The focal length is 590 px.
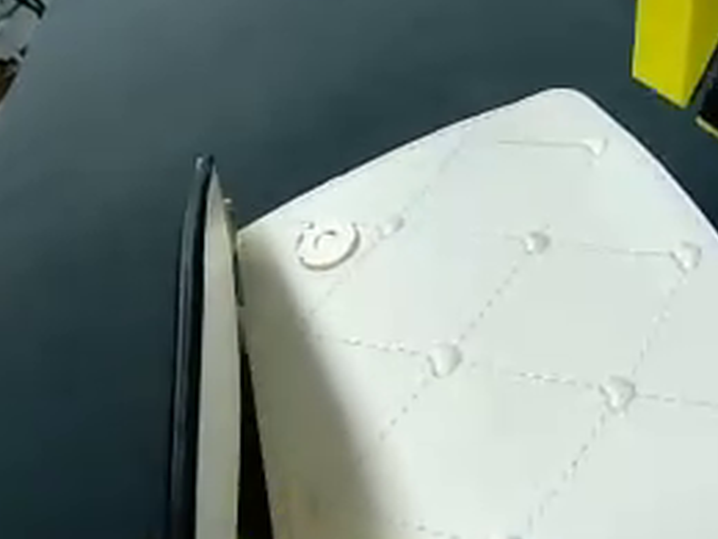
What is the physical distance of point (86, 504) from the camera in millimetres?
223

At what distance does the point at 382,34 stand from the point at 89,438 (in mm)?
307

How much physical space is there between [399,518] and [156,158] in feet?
1.126

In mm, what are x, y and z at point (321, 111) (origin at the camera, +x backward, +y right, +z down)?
(-341, -19, -94)

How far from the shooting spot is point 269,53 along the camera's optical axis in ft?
1.392

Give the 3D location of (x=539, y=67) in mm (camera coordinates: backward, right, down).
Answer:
(-290, 100, -107)

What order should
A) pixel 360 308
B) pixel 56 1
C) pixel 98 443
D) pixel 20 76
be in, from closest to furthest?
pixel 360 308, pixel 98 443, pixel 20 76, pixel 56 1

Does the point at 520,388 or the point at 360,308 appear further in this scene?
the point at 360,308

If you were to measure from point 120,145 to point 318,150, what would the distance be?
0.210m

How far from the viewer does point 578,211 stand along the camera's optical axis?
0.158 meters

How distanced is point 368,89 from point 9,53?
5.234 meters

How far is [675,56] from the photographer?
0.135 metres

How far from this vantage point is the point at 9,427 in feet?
0.910

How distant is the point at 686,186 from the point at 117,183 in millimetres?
361

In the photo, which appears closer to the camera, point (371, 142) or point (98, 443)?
point (98, 443)

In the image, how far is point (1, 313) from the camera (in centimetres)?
35.8

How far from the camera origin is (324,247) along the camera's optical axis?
0.176m

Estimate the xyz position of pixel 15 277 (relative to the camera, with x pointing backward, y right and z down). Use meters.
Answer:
(-0.381, -0.253, 0.001)

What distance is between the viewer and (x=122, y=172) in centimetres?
40.6

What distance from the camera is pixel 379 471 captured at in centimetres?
12.3

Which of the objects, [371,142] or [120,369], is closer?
[120,369]

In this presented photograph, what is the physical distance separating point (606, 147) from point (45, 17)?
53.20 inches

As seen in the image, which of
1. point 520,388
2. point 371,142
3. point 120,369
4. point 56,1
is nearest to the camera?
point 520,388
